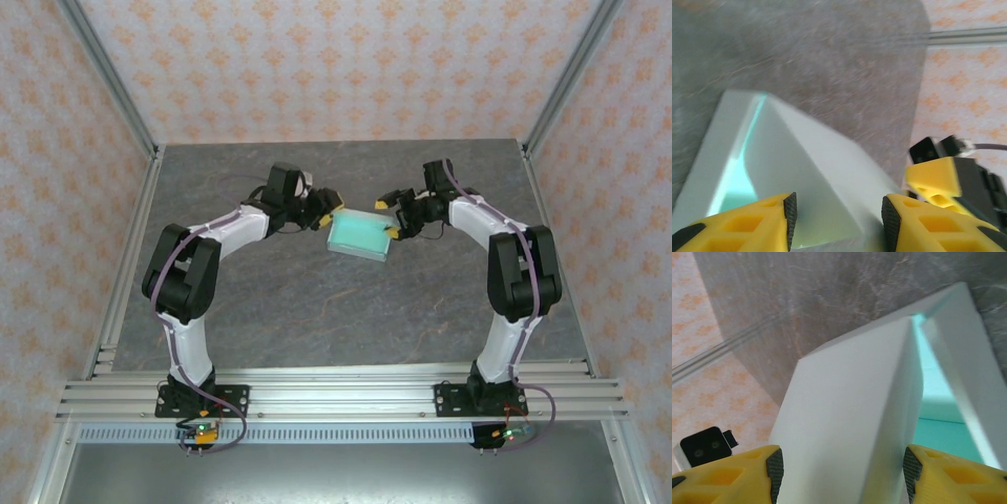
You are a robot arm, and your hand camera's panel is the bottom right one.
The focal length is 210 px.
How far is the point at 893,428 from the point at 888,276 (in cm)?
9.4

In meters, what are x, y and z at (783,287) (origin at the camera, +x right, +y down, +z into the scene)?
(-0.063, -0.096, 0.221)

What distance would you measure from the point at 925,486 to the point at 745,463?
64mm

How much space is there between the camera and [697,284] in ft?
1.445

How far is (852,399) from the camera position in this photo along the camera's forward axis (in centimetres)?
10.5

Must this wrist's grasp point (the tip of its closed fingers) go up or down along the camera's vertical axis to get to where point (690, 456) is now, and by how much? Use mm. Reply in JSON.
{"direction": "down", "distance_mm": 46}

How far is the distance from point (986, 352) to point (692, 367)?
2.670ft

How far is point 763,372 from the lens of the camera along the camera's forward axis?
0.550m

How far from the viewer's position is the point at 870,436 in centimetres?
8.5

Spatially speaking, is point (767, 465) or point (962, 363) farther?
point (962, 363)

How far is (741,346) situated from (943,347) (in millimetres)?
551

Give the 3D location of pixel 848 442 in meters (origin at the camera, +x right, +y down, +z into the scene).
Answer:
(0.003, 0.030, 0.093)

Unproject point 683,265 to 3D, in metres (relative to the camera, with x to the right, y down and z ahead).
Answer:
(-0.298, -0.209, 0.384)

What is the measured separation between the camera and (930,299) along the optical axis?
4.22 inches

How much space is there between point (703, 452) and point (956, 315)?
26.1 cm

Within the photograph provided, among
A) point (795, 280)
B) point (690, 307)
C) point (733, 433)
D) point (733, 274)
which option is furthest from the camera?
point (733, 433)

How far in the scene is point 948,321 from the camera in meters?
0.094

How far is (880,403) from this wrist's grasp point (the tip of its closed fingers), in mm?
29

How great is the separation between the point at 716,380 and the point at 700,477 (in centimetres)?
76.8

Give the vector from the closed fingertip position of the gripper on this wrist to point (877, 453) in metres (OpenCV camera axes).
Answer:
(0.014, -0.004, -0.010)

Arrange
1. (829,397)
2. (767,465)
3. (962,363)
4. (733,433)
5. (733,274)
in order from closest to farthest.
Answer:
(767,465) < (962,363) < (829,397) < (733,274) < (733,433)

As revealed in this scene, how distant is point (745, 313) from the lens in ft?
1.170

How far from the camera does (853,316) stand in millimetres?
172

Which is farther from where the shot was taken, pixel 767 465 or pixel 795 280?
pixel 795 280

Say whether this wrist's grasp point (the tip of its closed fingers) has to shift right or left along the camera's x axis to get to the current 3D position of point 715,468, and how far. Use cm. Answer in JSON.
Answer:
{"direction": "left", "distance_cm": 4.3}

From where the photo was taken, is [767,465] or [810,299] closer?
[767,465]

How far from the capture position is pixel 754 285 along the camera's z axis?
0.268 metres
